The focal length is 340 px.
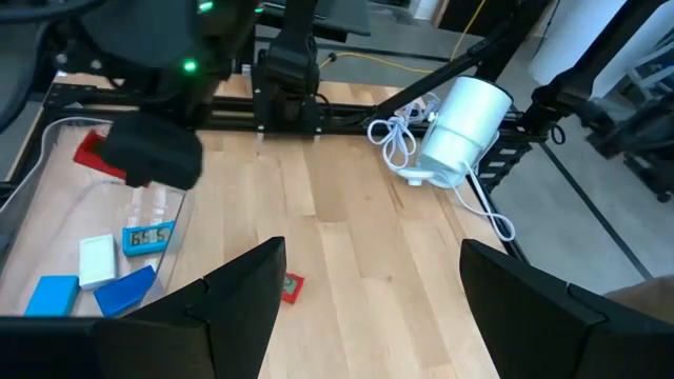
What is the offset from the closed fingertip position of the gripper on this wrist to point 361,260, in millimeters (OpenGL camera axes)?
(22, -82, -406)

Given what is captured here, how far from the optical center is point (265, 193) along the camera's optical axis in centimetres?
55.2

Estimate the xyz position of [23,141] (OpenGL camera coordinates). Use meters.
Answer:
(-0.496, 0.081, -0.529)

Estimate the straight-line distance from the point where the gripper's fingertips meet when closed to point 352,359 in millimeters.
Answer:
365

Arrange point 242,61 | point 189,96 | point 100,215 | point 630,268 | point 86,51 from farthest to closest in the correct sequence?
point 630,268 > point 242,61 > point 100,215 > point 189,96 > point 86,51

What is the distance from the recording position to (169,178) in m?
0.240

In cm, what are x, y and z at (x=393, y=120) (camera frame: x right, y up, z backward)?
(10.5, 14.4, -67.3)

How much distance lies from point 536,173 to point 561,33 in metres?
1.550

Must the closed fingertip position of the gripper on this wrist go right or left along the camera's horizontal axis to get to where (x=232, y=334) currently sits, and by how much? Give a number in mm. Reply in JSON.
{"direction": "left", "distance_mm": 32}

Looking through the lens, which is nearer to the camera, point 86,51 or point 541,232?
point 86,51

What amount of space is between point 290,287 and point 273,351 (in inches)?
3.19

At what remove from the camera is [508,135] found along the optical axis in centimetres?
81.0

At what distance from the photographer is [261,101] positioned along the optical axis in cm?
65.0

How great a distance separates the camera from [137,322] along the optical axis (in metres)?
0.042

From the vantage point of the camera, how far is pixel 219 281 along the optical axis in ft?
0.240

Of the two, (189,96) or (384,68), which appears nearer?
(189,96)

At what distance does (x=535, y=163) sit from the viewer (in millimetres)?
2303

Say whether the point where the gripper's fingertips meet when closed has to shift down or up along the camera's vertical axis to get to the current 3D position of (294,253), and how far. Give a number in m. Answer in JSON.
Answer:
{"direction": "down", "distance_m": 0.068}

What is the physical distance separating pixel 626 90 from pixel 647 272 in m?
1.856

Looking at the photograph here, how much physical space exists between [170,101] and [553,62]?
3587mm

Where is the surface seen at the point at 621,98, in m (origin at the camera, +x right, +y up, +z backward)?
(2.470, 0.833, -2.959)

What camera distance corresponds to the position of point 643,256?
6.411 feet

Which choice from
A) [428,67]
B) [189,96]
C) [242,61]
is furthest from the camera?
[428,67]

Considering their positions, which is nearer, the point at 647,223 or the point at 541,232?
the point at 541,232

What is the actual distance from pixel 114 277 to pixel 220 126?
30.9cm

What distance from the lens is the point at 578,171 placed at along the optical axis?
7.790 feet

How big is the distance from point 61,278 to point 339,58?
7.813ft
